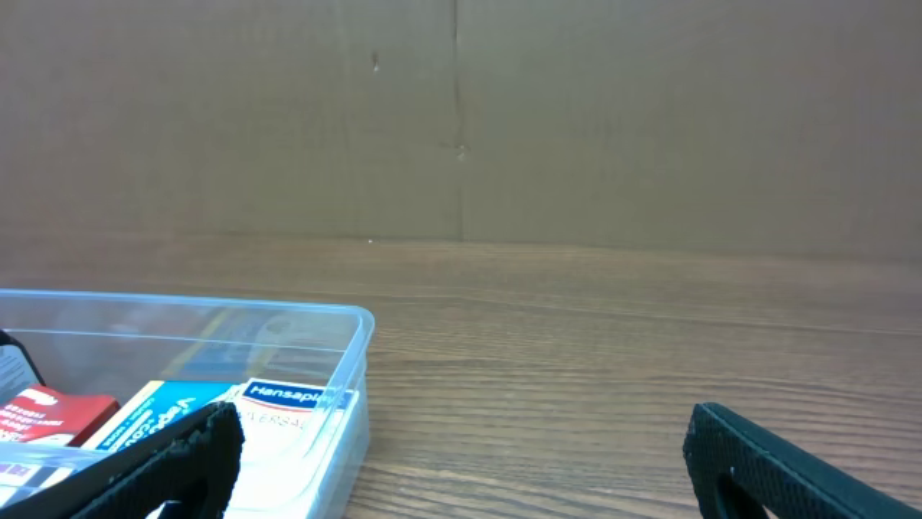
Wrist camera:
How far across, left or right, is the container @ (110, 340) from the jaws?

Left 26.5 cm.

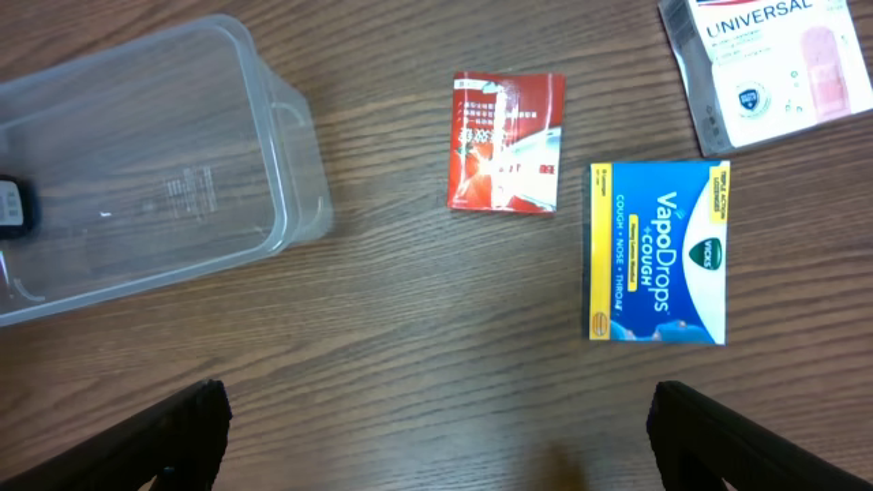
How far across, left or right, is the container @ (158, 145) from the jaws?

Left 22.1 cm.

